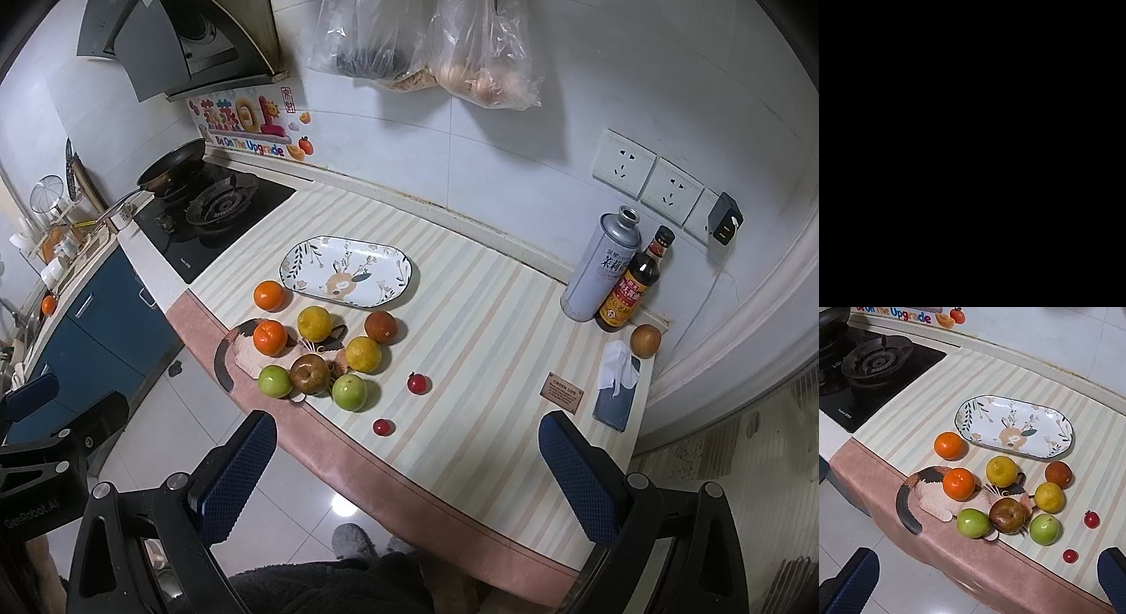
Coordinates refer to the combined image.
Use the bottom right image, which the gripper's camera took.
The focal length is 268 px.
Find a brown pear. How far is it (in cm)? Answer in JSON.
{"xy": [1007, 515], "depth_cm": 45.4}
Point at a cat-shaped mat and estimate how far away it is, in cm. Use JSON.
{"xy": [938, 500], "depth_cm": 52.9}
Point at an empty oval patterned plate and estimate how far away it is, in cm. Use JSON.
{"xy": [1014, 433], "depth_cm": 60.9}
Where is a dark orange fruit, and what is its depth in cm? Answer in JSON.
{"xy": [1058, 474], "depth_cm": 50.5}
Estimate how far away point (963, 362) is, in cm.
76.5
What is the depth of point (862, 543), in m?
1.241
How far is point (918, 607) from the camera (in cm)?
108.1
